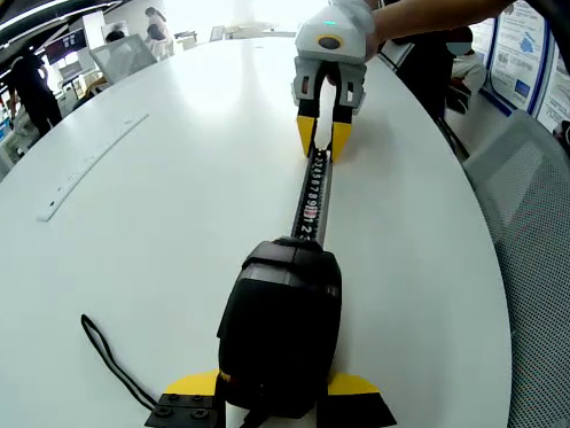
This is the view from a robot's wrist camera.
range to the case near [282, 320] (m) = 0.074
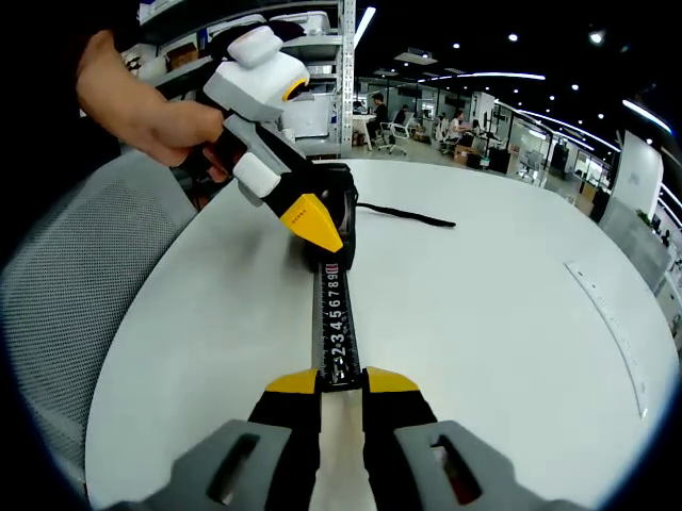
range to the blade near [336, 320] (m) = 0.146
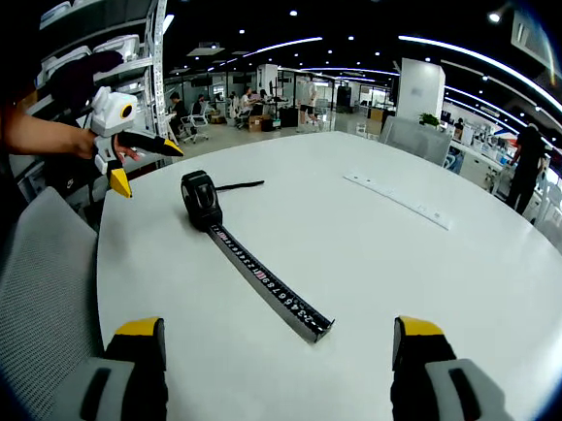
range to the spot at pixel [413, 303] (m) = 0.201
